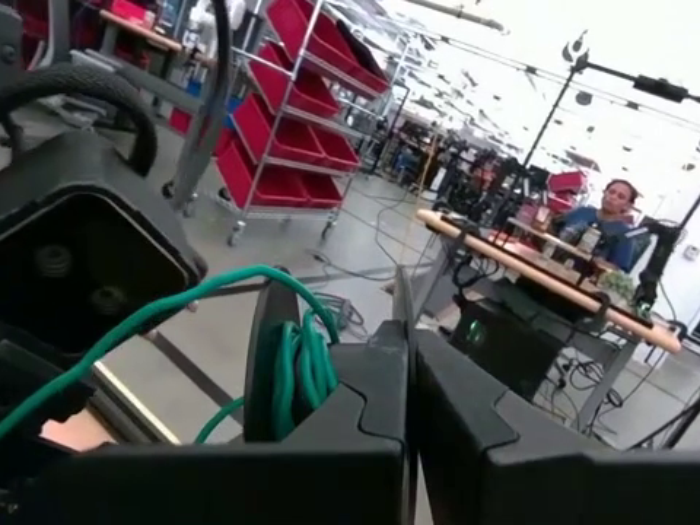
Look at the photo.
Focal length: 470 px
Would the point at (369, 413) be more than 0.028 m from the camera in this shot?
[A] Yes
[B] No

A

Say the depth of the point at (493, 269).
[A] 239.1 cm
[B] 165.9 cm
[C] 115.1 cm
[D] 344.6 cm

A

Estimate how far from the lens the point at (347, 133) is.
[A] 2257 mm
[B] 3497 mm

B

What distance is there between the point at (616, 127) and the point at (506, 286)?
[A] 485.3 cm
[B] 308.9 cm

B

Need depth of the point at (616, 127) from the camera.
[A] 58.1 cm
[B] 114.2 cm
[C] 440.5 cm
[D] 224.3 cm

C

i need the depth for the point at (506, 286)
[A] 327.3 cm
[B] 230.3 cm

B

